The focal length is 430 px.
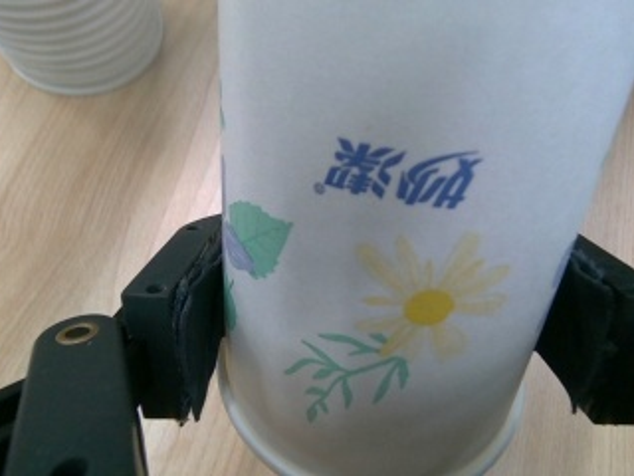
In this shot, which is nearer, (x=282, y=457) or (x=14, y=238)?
(x=282, y=457)

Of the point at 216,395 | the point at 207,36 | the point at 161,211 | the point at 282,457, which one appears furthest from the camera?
the point at 207,36

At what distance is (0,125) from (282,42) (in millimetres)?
204

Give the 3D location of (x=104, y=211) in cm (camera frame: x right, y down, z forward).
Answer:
(-8.8, -1.1, 18.0)

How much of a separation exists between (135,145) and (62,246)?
2.05 inches

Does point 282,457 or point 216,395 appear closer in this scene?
point 282,457

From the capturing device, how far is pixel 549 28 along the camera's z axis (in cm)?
3.4

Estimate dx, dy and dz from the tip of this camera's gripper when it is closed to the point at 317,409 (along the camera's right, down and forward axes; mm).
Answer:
(-12, 15, -55)

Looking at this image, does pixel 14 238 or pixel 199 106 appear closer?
pixel 14 238

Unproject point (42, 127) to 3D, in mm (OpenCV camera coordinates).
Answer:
(-120, -48, 190)

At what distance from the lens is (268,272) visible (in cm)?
5.1

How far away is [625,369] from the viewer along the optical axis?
0.059 meters

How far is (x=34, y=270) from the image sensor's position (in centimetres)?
17.0

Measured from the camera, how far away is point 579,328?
0.210 feet

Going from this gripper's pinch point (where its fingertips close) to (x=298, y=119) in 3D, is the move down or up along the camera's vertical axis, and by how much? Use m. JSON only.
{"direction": "up", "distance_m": 0.019}

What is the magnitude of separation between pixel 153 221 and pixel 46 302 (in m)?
0.050

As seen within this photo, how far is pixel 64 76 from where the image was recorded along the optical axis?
0.186 m

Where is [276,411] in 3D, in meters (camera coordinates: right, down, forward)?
(-0.006, 0.025, 0.062)

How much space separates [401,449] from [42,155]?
192 mm

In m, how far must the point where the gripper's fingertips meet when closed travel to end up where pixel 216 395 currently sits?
0.085

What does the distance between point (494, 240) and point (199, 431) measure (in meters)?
0.144

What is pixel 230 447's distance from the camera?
0.154m

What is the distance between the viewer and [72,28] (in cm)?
16.7

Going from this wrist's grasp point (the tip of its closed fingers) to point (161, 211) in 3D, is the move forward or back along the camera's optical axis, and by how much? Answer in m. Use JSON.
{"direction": "forward", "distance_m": 0.068}

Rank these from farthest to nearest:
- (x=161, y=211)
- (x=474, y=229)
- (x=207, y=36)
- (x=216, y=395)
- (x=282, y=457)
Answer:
(x=207, y=36)
(x=161, y=211)
(x=216, y=395)
(x=282, y=457)
(x=474, y=229)

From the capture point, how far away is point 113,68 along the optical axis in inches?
7.52

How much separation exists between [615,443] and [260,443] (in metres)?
0.165
